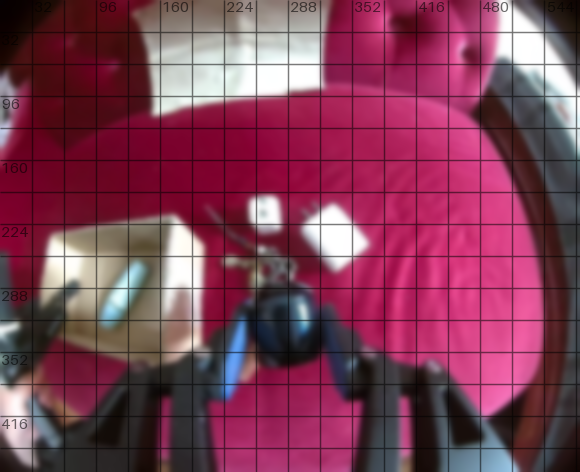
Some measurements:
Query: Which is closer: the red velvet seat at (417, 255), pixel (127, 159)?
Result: The red velvet seat at (417, 255).
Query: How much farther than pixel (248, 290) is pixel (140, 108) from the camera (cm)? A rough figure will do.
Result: ~11 cm.
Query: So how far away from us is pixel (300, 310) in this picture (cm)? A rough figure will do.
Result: ~10 cm.
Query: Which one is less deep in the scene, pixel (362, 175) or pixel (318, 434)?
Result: Pixel (318, 434).
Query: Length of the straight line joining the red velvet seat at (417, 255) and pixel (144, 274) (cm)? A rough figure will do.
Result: ~29 cm.
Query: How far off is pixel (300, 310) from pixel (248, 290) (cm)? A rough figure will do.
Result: ~12 cm.
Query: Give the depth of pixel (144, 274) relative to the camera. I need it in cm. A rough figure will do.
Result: ~20 cm.
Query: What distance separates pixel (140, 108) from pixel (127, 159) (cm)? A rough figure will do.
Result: ~17 cm.
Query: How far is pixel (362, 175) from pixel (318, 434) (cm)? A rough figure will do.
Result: ~28 cm.
